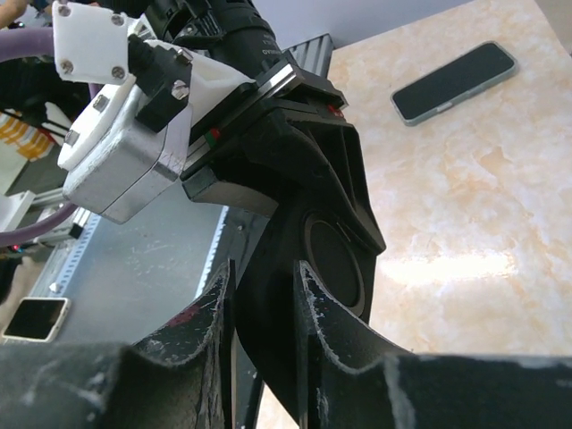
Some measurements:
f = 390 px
the point at x=232, y=219 distance from viewpoint: 59.3 centimetres
real distance the point at x=83, y=240 to the point at x=232, y=219: 38.7 centimetres
camera-to-point at x=239, y=374 distance: 8.6 centimetres
